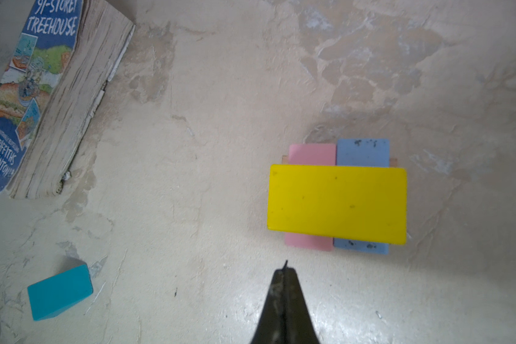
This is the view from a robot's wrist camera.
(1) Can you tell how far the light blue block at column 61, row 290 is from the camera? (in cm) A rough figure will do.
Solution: 19
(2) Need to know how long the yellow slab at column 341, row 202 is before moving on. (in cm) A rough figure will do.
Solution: 6
